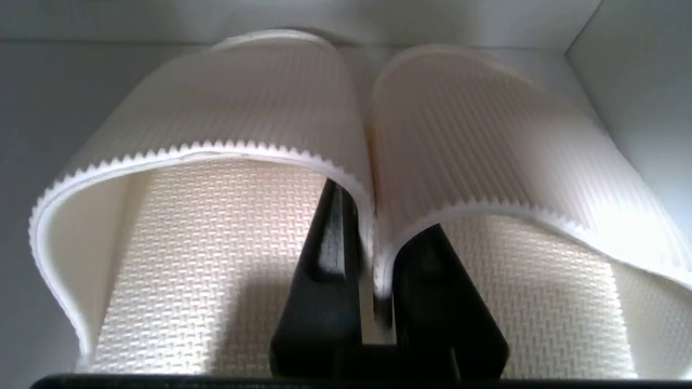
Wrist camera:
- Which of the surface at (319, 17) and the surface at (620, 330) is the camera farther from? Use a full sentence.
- Between the surface at (319, 17) and the surface at (620, 330), the one lying at greater depth is the surface at (319, 17).
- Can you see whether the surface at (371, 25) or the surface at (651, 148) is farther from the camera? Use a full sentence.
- Comparing how far the surface at (371, 25) and the surface at (651, 148) are from the camera, the farther is the surface at (371, 25).
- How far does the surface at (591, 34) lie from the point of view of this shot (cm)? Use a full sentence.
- The surface at (591, 34) appears at a camera distance of 17.4 cm.
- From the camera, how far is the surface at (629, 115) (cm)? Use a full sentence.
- By my estimate, the surface at (629, 115) is 15.5 cm from the camera.
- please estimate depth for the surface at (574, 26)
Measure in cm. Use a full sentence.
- The camera sees the surface at (574, 26) at a depth of 18.0 cm.
